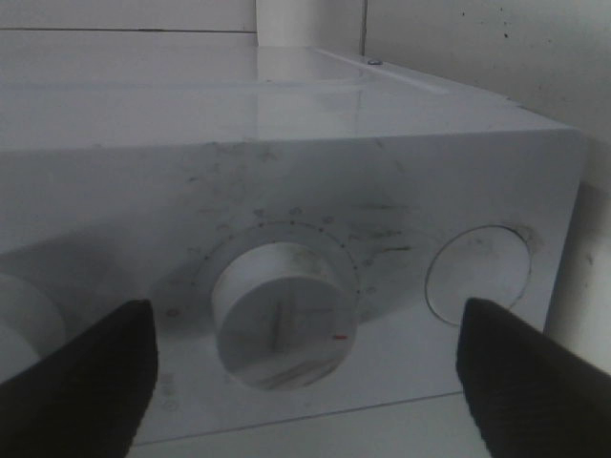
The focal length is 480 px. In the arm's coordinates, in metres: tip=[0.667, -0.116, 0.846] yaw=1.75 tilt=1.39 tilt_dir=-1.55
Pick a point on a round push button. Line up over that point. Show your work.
Round push button: at (477, 272)
Where the gripper would land: (306, 333)
Gap right in the picture ≈ -0.016 m (measured in the arm's xy plane; from this camera angle, the point appears right of the landing spot)
Gap up in the picture ≈ 0.007 m
Picture right, in the arm's axes = (cos(yaw), sin(yaw)) = (cos(1.75), sin(1.75)) = (-0.178, 0.984)
Picture up, in the arm's axes = (-sin(yaw), cos(yaw)) = (-0.984, -0.178)
Move = gap right * picture right + gap up * picture up = -0.016 * (-0.178, 0.984) + 0.007 * (-0.984, -0.178) = (-0.004, -0.017) m
Goal = tip + move = (0.667, -0.116) + (-0.004, -0.017) = (0.663, -0.133) m
Length of the move = sqrt((-0.004)^2 + (-0.017)^2) = 0.017 m
Lined up to begin with (within 0.02 m)? 0.017 < 0.02, so yes
